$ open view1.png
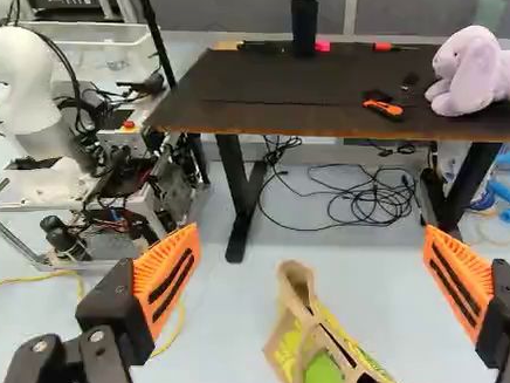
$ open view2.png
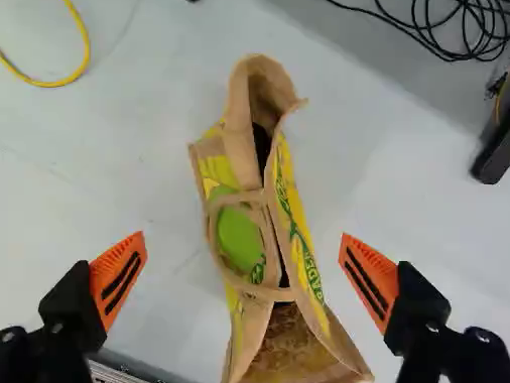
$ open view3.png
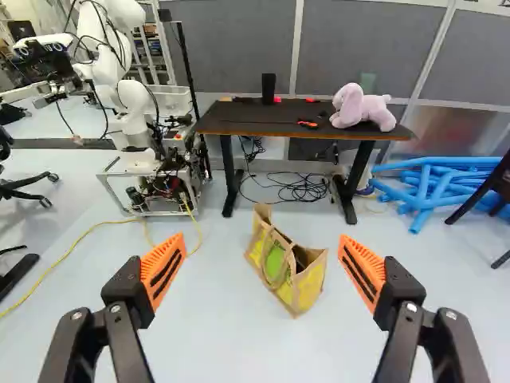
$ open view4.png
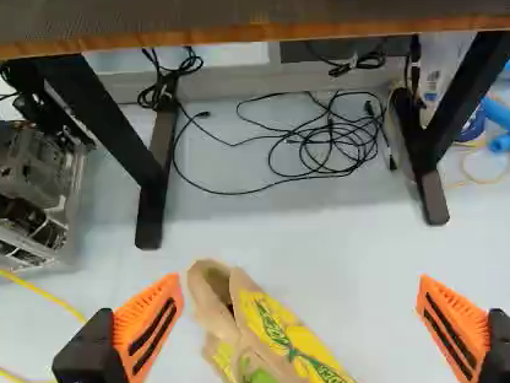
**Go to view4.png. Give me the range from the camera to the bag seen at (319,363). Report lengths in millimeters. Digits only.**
524

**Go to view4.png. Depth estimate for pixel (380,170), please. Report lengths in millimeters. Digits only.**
968

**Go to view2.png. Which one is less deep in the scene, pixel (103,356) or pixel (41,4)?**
pixel (41,4)

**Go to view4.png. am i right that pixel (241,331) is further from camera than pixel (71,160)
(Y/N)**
N

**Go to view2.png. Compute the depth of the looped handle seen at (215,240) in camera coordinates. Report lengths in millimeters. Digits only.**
536

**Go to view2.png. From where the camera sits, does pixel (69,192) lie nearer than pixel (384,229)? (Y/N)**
Y

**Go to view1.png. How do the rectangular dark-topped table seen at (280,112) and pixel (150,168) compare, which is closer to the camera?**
rectangular dark-topped table seen at (280,112)

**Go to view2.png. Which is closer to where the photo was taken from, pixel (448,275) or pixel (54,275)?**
pixel (54,275)

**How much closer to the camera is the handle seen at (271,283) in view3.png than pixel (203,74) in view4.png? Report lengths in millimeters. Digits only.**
192

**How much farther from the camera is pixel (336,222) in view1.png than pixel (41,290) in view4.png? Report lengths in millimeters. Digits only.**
334

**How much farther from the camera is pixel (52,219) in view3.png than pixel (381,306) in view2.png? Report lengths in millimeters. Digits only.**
1220

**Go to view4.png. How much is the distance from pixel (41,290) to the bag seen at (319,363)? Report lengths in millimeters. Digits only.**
795

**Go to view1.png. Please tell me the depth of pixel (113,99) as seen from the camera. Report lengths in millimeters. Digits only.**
1077

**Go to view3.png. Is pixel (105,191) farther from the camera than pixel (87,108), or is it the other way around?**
pixel (87,108)

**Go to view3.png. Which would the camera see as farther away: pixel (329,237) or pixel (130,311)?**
pixel (329,237)

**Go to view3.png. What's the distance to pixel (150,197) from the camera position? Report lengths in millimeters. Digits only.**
1350

